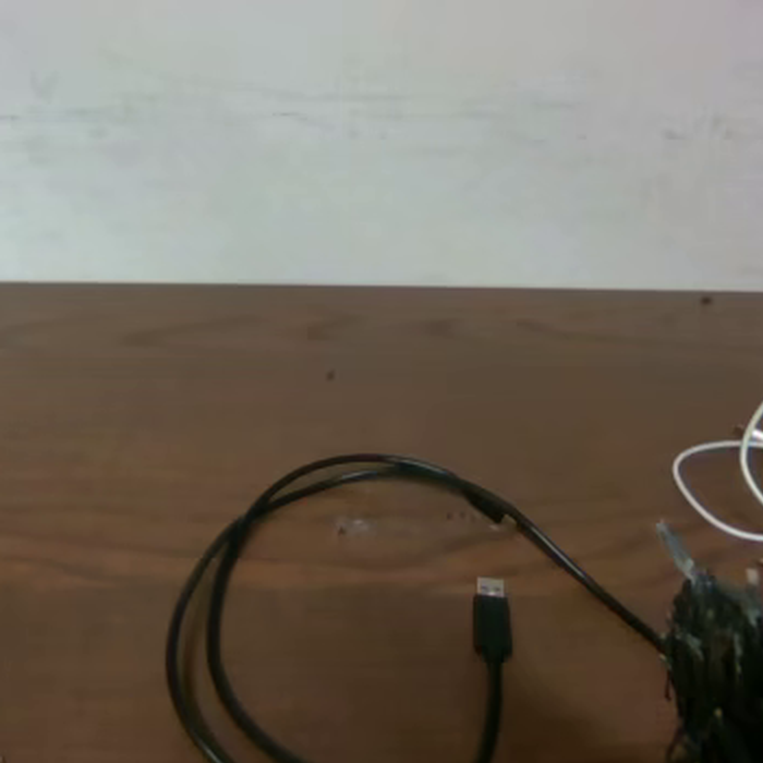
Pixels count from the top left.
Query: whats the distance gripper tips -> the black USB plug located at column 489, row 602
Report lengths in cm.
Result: 23.7
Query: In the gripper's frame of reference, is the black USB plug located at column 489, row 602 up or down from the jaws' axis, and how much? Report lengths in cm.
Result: down: 14.2
